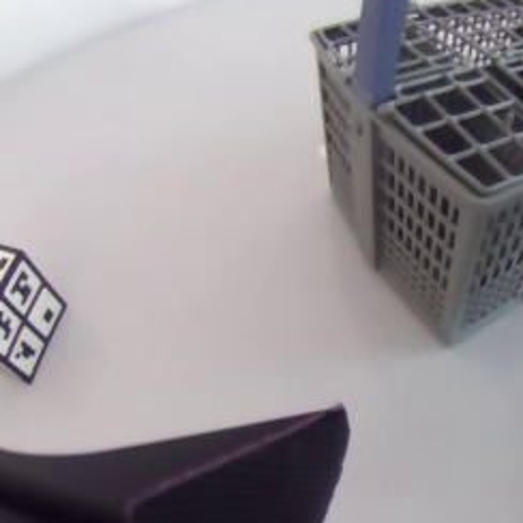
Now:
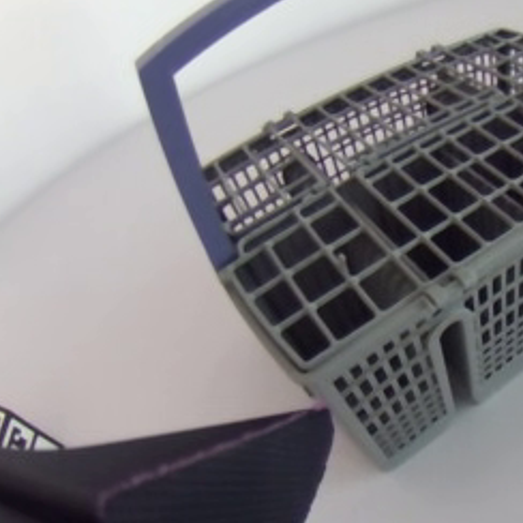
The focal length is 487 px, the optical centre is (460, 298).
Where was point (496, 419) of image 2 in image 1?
out of view
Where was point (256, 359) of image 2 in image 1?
[309, 230]
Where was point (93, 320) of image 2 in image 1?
[112, 178]
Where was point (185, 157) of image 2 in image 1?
out of view
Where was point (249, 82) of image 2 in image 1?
out of view
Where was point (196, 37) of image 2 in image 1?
out of view
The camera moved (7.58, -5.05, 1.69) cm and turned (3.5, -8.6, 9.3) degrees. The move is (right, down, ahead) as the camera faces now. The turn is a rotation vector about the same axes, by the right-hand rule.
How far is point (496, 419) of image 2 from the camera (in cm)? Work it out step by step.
Match in image 1: out of view, so can't triangulate
Estimated depth ≈ 25.5 cm
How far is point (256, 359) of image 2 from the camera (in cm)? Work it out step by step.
Match in image 1: (309, 230)
Lens distortion: too large to triangulate
Estimated depth ≈ 28.9 cm
